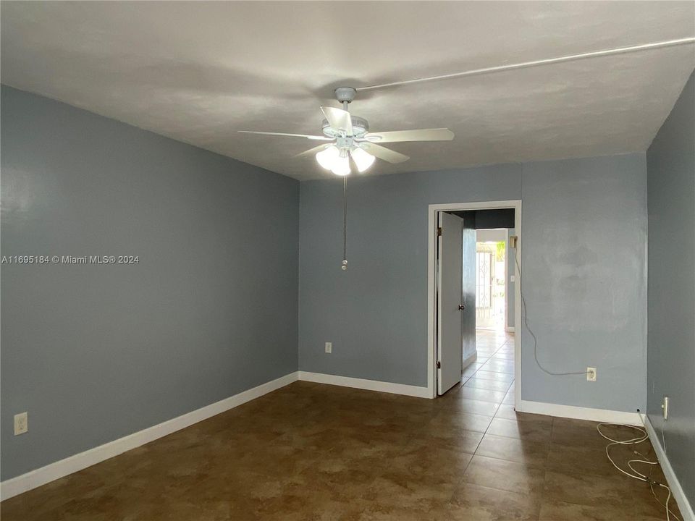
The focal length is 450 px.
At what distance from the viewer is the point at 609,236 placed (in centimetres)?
410

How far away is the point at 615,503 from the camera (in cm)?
270

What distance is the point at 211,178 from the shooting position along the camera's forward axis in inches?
163

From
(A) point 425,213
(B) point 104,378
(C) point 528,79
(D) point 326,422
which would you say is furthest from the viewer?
(A) point 425,213

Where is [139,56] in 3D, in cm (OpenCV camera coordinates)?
(-103, -101, 224)

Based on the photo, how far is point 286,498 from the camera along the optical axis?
2738 mm

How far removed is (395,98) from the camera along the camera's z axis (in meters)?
2.73

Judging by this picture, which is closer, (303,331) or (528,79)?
(528,79)

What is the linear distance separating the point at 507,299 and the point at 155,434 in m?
8.08

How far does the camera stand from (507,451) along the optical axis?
11.3 ft

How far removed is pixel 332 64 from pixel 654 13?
4.52ft

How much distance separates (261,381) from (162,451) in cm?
153

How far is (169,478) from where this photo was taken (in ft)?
9.71

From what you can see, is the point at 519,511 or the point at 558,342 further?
the point at 558,342

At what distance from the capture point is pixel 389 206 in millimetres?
5055

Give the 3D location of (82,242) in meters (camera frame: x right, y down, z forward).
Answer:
(-1.79, -0.12, 3.07)

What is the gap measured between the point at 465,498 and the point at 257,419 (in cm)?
203

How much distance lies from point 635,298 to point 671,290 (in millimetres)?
1125

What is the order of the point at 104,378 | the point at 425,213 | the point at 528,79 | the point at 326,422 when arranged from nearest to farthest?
the point at 528,79
the point at 104,378
the point at 326,422
the point at 425,213

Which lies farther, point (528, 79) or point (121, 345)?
point (121, 345)

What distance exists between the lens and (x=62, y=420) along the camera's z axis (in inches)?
116

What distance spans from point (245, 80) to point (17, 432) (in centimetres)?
246

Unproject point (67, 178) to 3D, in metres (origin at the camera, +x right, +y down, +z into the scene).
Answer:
(-1.84, -0.54, 2.98)
